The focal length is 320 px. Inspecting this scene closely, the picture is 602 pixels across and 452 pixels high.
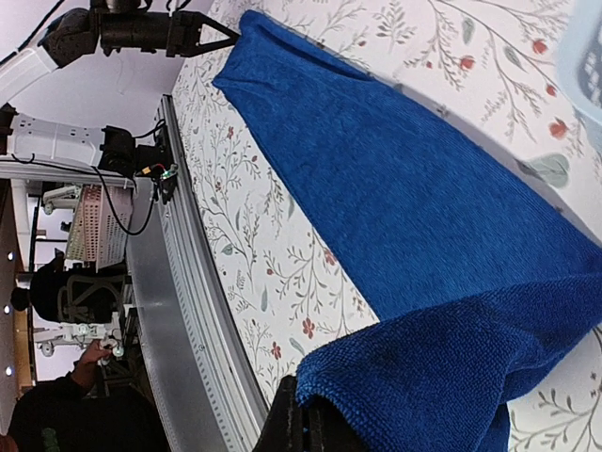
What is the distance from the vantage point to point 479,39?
0.562ft

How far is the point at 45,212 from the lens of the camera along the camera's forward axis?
3.890ft

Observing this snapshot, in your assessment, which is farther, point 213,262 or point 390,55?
point 213,262

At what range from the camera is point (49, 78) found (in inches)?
20.87

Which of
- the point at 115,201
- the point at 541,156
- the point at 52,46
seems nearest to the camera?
the point at 541,156

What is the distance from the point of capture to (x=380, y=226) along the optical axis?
232 millimetres

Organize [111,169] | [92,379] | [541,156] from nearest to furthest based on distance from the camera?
[541,156] < [111,169] < [92,379]

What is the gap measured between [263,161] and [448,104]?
21.6 cm

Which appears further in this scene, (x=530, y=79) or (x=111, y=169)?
(x=111, y=169)

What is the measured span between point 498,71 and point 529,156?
60mm

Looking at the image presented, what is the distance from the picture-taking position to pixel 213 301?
1.448ft

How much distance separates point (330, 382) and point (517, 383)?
12.3cm

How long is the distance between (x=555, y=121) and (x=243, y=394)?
0.432 m

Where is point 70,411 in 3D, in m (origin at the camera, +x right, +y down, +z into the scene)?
(-0.784, 0.633, 0.754)

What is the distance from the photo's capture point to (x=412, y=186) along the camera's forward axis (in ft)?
0.697

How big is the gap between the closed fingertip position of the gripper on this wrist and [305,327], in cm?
20.4

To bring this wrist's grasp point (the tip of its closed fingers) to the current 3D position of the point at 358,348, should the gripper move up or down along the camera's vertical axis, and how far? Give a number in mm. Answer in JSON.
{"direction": "up", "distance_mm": 17}

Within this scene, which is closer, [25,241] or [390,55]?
[390,55]

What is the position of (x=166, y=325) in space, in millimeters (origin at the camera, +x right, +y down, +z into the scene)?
(-285, 213, 612)

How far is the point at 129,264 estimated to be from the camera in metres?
0.933

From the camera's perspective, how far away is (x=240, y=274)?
384 millimetres

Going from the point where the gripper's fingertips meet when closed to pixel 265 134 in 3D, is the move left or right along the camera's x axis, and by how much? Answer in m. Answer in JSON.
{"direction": "left", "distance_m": 0.042}

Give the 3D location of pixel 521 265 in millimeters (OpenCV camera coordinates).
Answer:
(125, 23, 154)

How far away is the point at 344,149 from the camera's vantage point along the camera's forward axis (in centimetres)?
26.1

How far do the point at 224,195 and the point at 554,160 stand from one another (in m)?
0.376

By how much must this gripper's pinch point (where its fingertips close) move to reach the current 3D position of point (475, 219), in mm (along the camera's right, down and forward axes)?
(105, -55, 84)

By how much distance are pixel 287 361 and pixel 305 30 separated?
1.163 feet
